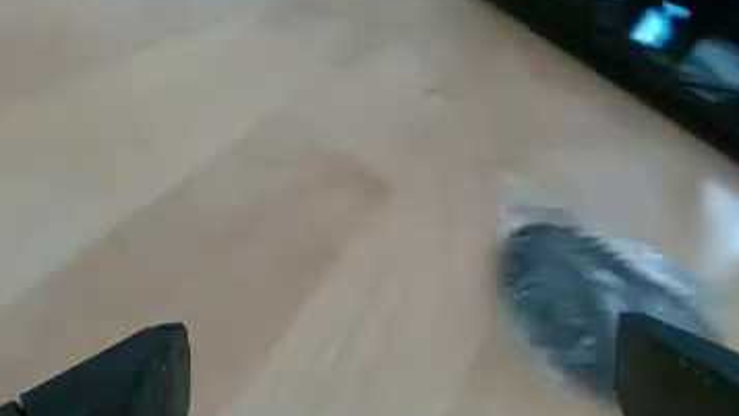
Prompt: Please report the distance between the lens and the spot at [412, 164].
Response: Looks like 251 millimetres.

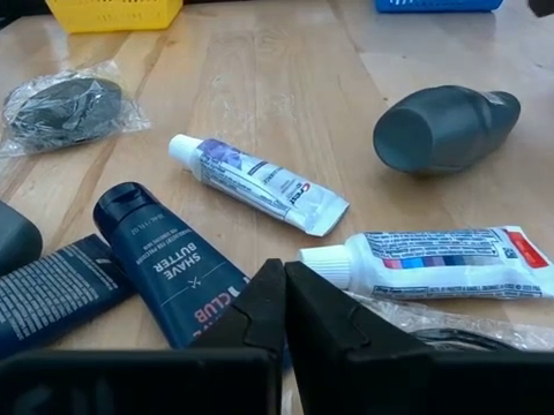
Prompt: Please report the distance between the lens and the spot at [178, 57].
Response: Looks like 360 millimetres.

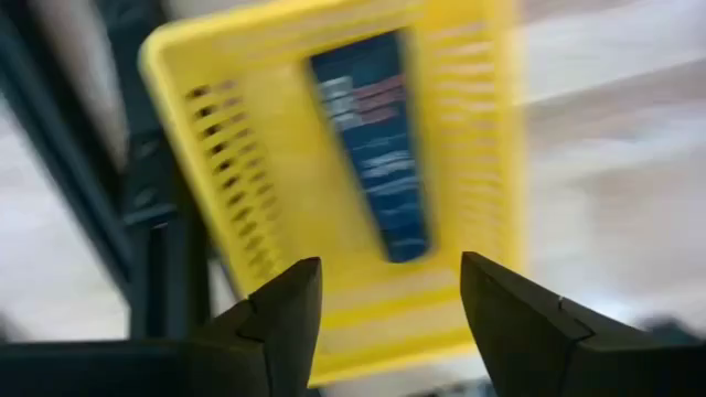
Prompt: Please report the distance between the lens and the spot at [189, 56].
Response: Looks like 119 millimetres.

